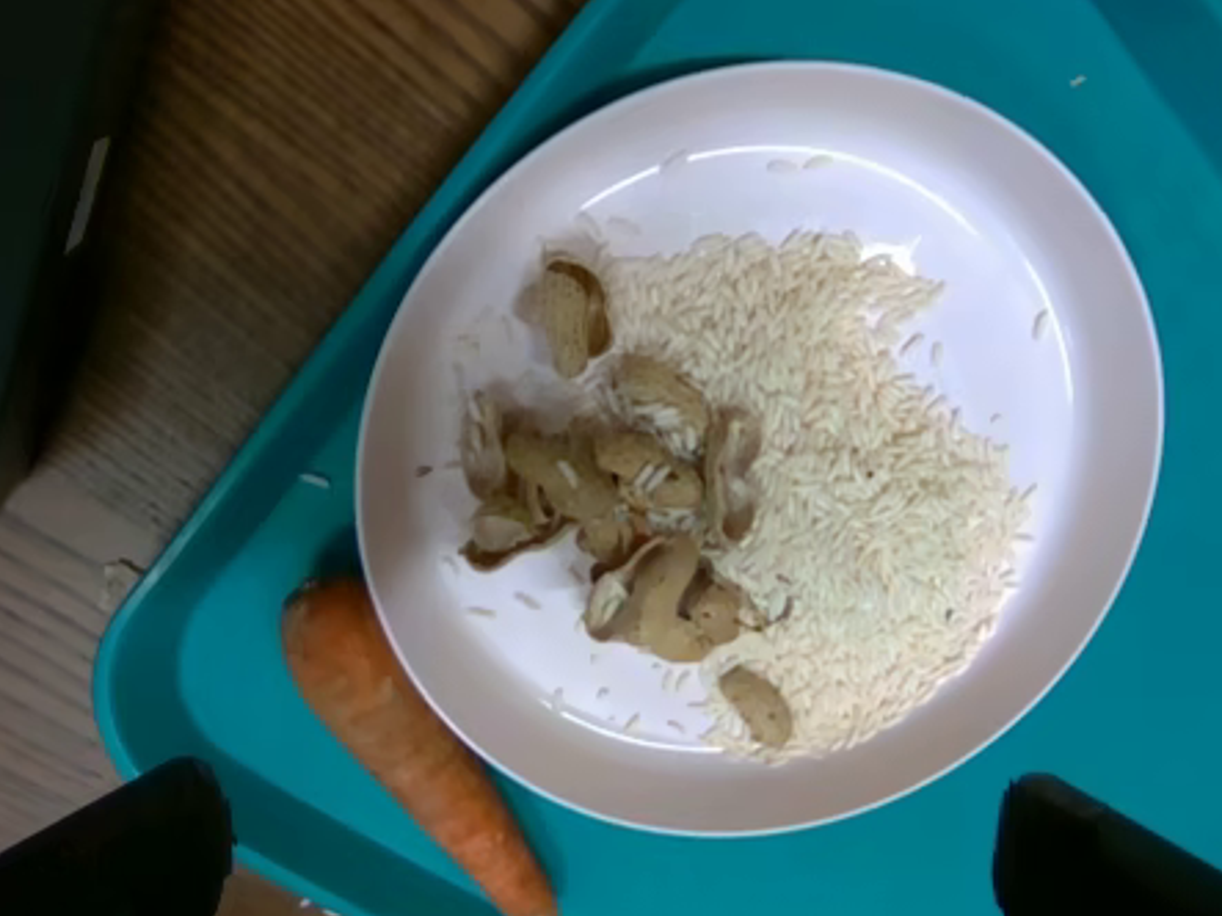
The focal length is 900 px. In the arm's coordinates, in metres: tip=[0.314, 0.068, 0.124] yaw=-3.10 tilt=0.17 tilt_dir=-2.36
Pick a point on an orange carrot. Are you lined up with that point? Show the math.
Orange carrot: at (351, 680)
Spot straight below the gripper: (554, 480)
Gap right in the image: about -0.046 m
Gap up in the image: about -0.043 m
Image right, in the arm's axes = (cos(yaw), sin(yaw)) = (cos(-3.10), sin(-3.10)) = (-0.999, -0.042)
Image up, in the arm's axes = (-sin(yaw), cos(yaw)) = (0.042, -0.999)
Move = gap right * image right + gap up * image up = -0.046 * (-0.999, -0.042) + (-0.043) * (0.042, -0.999) = (0.044, 0.045) m
New position = tip + move = (0.314, 0.068) + (0.044, 0.045) = (0.358, 0.113) m
Length of the move = sqrt(0.044^2 + 0.045^2) = 0.063 m
Lined up (within 0.02 m)? 0.063 >= 0.02, so no
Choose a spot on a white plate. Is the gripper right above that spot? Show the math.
White plate: at (682, 166)
Spot straight below the gripper: (554, 480)
Gap right in the image: about 0.030 m
Gap up in the image: about 0.065 m
Image right, in the arm's axes = (cos(yaw), sin(yaw)) = (cos(-3.10), sin(-3.10)) = (-0.999, -0.042)
Image up, in the arm's axes = (-sin(yaw), cos(yaw)) = (0.042, -0.999)
Move = gap right * image right + gap up * image up = 0.030 * (-0.999, -0.042) + 0.065 * (0.042, -0.999) = (-0.027, -0.066) m
New position = tip + move = (0.314, 0.068) + (-0.027, -0.066) = (0.287, 0.002) m
Length of the move = sqrt((-0.027)^2 + (-0.066)^2) = 0.071 m
Lined up (within 0.02 m)? 0.071 >= 0.02, so no
